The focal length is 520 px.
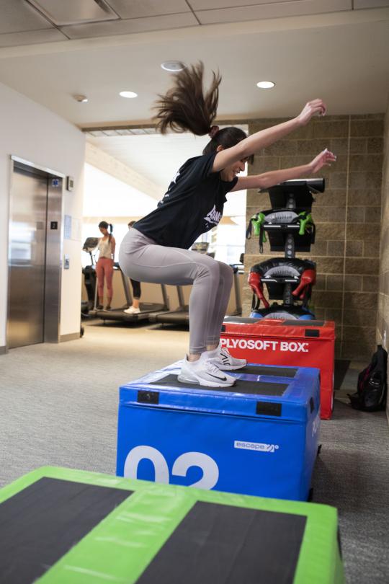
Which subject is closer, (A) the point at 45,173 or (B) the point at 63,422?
(B) the point at 63,422

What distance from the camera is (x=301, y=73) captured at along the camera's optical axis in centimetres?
507

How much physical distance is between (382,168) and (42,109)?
13.3 feet

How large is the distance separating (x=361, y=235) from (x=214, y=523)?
5.63m

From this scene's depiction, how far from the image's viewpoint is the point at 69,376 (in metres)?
4.40

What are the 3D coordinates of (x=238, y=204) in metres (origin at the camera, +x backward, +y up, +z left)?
(-15.74, 2.66, -1.34)

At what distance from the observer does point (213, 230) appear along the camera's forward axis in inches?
688

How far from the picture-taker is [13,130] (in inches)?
224

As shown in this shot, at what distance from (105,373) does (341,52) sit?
3523mm

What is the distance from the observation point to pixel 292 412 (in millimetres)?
1715

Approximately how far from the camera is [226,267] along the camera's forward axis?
7.30 ft

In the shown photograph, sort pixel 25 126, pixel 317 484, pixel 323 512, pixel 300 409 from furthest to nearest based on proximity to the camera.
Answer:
pixel 25 126 > pixel 317 484 > pixel 300 409 > pixel 323 512

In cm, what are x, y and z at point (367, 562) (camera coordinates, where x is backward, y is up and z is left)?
(-149, -78, -50)

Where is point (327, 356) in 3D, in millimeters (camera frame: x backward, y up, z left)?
(-3348, -416, -858)

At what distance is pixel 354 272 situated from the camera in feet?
20.3

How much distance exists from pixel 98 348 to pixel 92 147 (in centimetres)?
419

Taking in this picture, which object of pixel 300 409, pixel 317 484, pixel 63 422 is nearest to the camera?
pixel 300 409

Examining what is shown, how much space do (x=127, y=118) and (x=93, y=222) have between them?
42.4 ft

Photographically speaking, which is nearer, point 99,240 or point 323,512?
point 323,512

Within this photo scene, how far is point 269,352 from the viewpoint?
3455 millimetres

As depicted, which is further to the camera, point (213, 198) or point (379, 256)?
point (379, 256)

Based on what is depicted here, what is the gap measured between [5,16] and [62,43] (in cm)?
58

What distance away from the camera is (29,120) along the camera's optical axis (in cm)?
597
